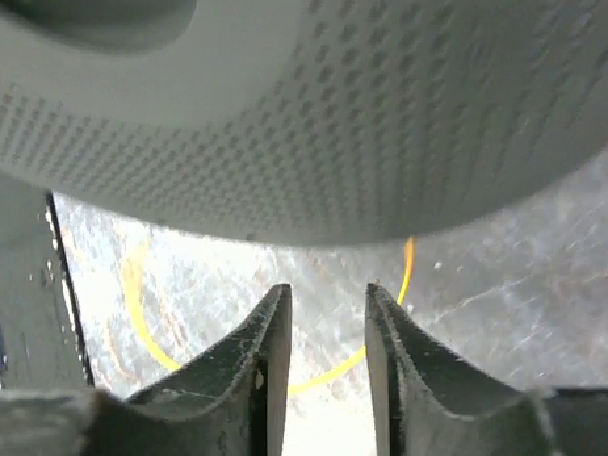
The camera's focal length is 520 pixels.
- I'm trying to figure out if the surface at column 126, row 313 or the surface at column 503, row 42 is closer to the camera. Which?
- The surface at column 503, row 42.
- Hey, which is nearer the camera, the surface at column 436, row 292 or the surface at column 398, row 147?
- The surface at column 398, row 147.
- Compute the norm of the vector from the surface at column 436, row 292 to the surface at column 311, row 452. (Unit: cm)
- 10.8 centimetres.
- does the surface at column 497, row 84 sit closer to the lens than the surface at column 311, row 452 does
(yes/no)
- Yes.
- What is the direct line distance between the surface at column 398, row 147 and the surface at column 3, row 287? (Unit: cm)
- 33.2 centimetres.
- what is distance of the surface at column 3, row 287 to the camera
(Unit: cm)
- 34.4 centimetres.
